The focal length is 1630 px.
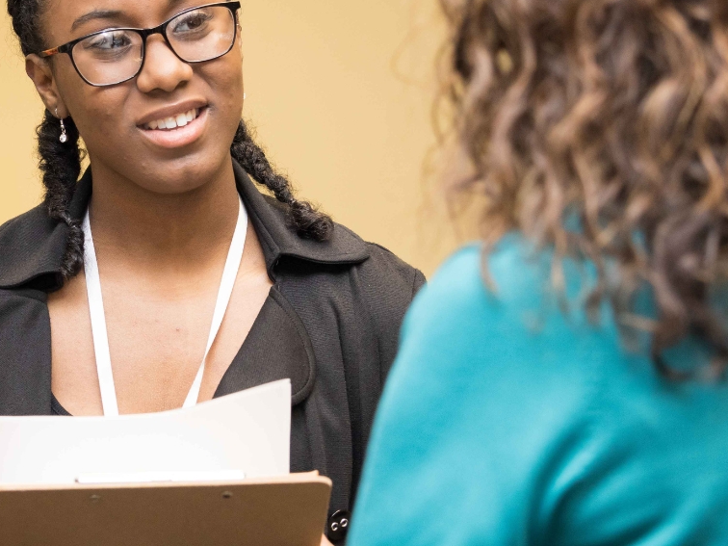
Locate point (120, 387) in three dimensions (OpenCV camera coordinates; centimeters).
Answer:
(-23, 11, 154)

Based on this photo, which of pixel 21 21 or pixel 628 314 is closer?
pixel 628 314

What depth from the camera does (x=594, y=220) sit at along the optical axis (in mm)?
859

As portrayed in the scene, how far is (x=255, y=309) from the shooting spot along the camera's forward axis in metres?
1.59

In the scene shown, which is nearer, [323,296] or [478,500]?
[478,500]

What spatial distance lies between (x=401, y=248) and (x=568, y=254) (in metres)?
3.59

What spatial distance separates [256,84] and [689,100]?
413 centimetres

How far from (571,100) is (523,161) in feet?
0.14

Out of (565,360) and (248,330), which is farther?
(248,330)

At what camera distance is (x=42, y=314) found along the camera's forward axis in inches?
60.6

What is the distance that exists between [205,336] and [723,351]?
80 centimetres

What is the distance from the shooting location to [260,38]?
489 centimetres

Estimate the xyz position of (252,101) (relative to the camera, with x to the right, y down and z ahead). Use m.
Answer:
(-0.33, -0.51, 4.88)

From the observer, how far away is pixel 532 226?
871 mm

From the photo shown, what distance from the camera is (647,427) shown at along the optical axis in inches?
33.7

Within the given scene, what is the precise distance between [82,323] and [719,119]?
0.85m

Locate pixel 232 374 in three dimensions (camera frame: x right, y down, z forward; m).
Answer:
(-0.12, 0.09, 1.52)

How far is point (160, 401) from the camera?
154 centimetres

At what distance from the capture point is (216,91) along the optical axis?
5.10 feet

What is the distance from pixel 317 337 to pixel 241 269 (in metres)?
0.13

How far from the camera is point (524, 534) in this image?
0.87 m
